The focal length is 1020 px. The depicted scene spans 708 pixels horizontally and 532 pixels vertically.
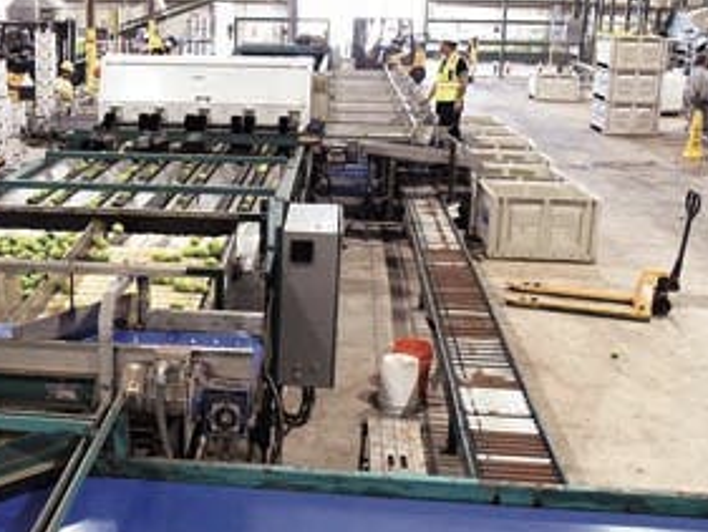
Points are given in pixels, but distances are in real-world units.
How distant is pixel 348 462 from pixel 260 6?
1123 inches

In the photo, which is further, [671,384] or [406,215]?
[406,215]

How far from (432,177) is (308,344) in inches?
378

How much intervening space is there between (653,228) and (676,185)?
11.1 ft

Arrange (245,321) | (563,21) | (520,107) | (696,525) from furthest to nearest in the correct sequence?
(563,21) > (520,107) > (245,321) > (696,525)

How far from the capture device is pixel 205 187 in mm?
7949

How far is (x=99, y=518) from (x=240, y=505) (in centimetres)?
44

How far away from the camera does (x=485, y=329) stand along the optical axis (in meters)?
7.91

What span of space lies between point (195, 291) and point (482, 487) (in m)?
2.62

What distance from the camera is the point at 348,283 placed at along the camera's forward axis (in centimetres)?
1099

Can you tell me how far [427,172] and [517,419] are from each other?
8036 millimetres

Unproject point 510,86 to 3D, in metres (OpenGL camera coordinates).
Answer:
(4.65, 5.44, -32.14)

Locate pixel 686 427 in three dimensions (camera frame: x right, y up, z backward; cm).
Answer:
(227, -112, -757)

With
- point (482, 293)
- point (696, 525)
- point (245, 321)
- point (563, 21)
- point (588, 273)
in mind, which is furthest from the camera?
point (563, 21)

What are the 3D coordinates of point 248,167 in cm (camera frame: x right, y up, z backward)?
(-102, 94, -976)

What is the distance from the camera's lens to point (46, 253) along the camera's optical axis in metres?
5.59

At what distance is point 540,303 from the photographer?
1008 cm

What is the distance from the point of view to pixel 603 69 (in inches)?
896

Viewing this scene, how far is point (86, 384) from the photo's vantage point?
329cm

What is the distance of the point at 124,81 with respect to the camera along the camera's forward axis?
11.3 meters

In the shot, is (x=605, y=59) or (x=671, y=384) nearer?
(x=671, y=384)

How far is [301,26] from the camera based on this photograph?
109ft

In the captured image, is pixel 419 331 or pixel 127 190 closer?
pixel 127 190
